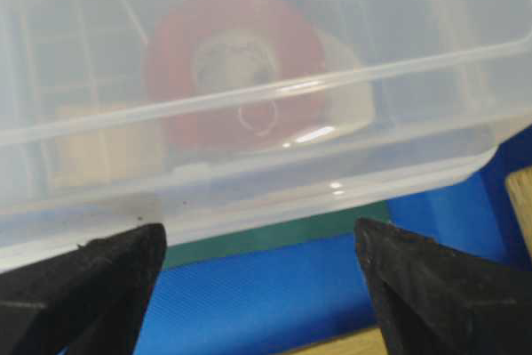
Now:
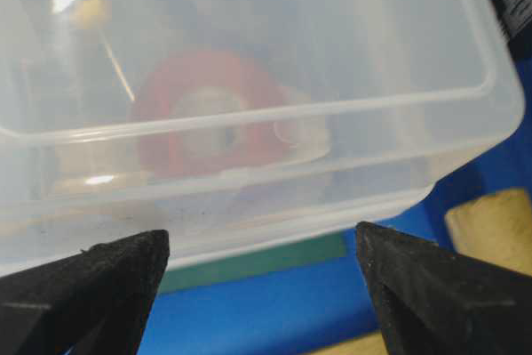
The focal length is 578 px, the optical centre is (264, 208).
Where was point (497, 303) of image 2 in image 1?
on the gripper
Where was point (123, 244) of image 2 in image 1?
on the gripper
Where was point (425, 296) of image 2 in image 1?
on the gripper
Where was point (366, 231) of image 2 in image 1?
on the gripper
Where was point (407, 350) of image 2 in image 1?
on the gripper
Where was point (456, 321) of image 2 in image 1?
on the gripper
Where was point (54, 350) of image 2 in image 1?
on the gripper
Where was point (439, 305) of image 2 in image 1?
on the gripper
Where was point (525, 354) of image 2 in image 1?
on the gripper
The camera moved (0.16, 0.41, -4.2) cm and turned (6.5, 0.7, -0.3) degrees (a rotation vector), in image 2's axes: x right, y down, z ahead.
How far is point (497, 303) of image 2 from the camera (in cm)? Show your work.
Same point in image 1: it moves with the camera, so can't triangulate
Depth by eye ≈ 8.8 cm
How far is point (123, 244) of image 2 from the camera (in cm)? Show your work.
Same point in image 1: it moves with the camera, so can't triangulate
Depth by eye ≈ 12.9 cm
